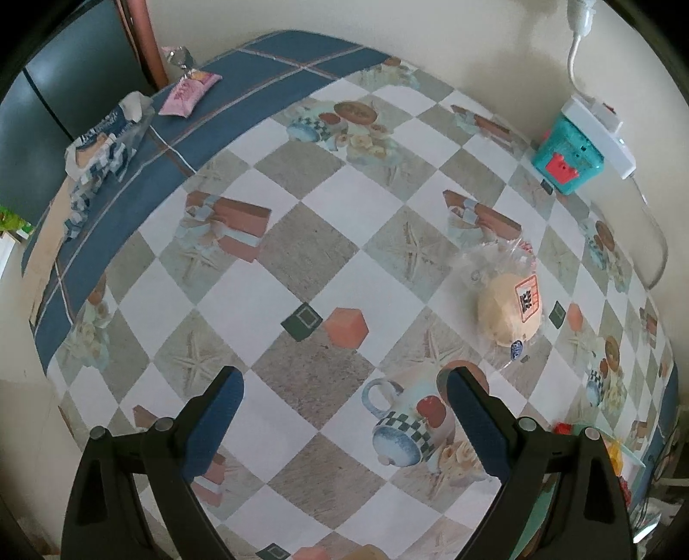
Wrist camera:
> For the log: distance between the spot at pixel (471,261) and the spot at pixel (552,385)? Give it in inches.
5.9
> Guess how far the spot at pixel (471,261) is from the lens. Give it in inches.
8.1
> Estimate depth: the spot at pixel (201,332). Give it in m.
0.181
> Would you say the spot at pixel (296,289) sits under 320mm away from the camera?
yes
